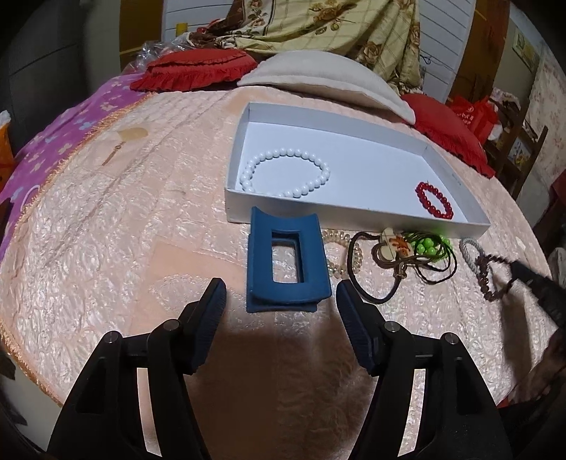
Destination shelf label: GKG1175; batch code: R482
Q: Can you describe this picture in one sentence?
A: A black two-fingered gripper reaches toward a blue object on a cloth-covered surface, with beaded jewelry in and around a shallow white box and cushions behind it.
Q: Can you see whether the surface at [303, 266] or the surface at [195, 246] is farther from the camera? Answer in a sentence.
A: I think the surface at [195, 246].
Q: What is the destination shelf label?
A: GKG1175
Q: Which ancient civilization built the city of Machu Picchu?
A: The Inca
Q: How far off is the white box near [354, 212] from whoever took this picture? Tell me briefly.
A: 16.7 centimetres from the camera.
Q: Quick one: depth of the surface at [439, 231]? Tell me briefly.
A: 19.1 centimetres from the camera.
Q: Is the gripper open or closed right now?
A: It is open.
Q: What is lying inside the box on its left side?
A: It is a bracelet made of white beads.
